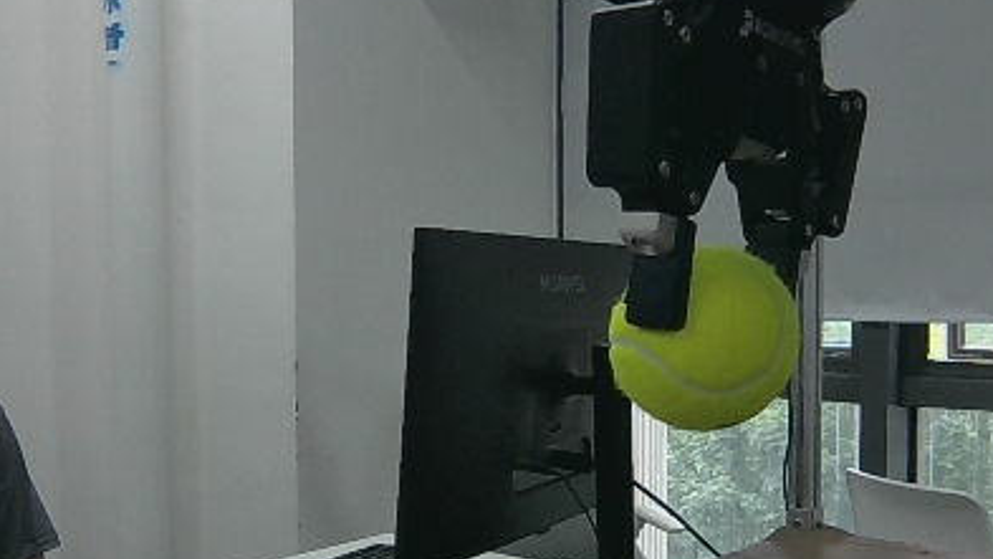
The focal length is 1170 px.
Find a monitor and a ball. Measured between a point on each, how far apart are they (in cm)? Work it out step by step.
Monitor: at (509, 461), depth ≈ 120.1 cm
Ball: at (711, 373), depth ≈ 38.9 cm
Difference across the image ≈ 12.0 cm
Depth difference = 120.1 - 38.9 = 81.2 cm
Distance = √(difference across the image² + depth difference²) = √(12.0² + 81.2²) = 82.1 cm
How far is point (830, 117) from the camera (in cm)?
43.5
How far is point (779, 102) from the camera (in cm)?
41.3
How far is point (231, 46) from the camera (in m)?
2.51
